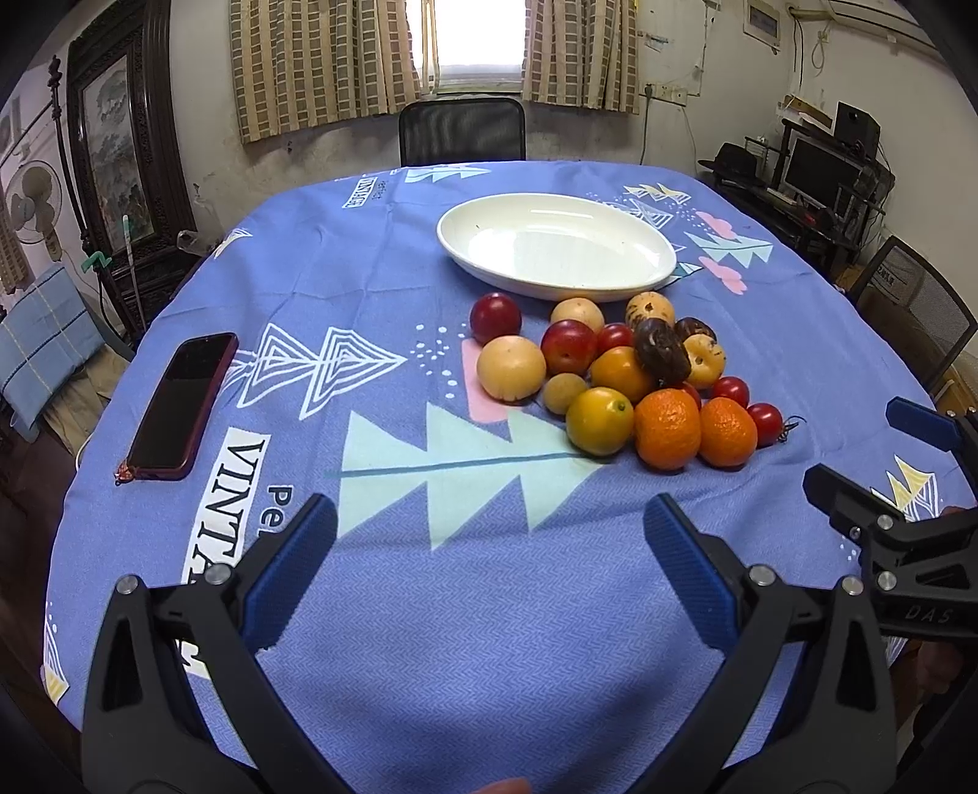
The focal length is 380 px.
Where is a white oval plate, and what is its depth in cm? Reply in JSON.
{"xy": [548, 246], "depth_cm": 39.8}
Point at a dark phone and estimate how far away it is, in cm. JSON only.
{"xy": [175, 420], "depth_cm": 22.3}
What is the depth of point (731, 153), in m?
1.14
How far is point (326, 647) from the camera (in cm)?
13.7
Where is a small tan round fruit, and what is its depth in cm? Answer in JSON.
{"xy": [582, 309], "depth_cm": 27.4}
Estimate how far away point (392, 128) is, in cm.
115.2
